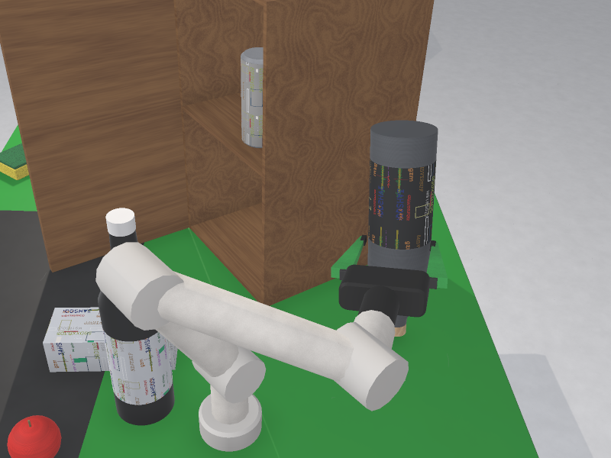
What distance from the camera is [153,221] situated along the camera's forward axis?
118.8 centimetres

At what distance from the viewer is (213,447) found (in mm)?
860

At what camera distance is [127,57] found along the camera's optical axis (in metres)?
1.008

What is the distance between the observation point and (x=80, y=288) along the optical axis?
1.099 metres

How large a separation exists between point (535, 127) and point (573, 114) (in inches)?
11.45

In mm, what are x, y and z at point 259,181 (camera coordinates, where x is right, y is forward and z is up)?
(-85, 1277, 88)

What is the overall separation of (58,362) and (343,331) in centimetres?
46.4

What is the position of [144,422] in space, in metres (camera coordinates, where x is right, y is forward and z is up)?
(-0.206, 0.885, -0.248)

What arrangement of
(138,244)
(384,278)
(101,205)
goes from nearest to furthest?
(138,244), (384,278), (101,205)

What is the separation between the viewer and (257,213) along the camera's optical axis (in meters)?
1.279

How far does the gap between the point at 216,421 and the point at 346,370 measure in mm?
264

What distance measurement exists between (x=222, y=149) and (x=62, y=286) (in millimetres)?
346

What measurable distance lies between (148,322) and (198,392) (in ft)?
1.040

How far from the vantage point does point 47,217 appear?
1067mm

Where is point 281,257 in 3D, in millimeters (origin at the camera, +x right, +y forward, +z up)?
(-36, 1042, -43)

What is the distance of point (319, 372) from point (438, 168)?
8.260ft

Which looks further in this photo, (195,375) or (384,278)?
(195,375)

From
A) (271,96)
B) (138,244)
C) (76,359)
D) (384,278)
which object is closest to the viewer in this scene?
(138,244)

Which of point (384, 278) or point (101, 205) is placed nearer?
point (384, 278)

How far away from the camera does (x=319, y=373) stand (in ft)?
2.203

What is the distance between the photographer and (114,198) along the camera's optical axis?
111.9cm

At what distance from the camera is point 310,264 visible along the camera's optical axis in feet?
3.577
